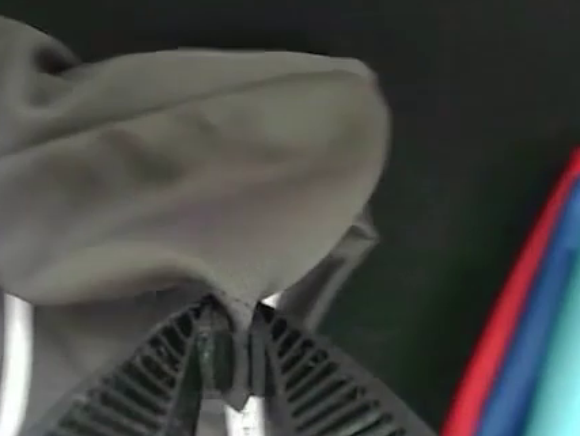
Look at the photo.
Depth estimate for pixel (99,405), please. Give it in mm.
95 mm
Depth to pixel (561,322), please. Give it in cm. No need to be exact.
17 cm
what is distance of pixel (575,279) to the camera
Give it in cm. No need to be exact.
17 cm
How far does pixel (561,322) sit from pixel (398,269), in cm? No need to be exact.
5 cm
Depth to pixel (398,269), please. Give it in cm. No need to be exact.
20 cm
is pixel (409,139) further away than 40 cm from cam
no
